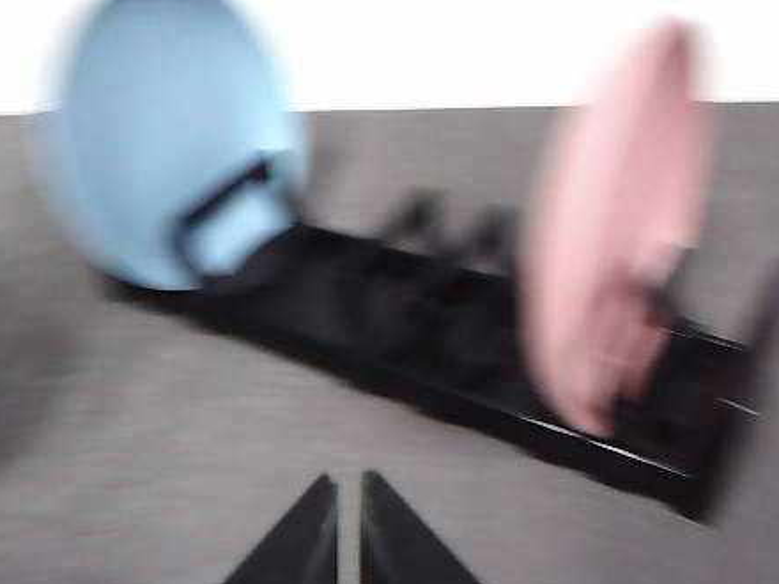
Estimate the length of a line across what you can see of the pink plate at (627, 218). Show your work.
Actual span ≈ 18.7 cm
Edges: (556, 412), (673, 22)
Apparent span = √((673 - 556)² + (412 - 22)²) = 407 px
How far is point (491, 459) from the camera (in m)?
0.416
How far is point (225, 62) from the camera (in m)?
0.556
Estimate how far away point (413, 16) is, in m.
0.703
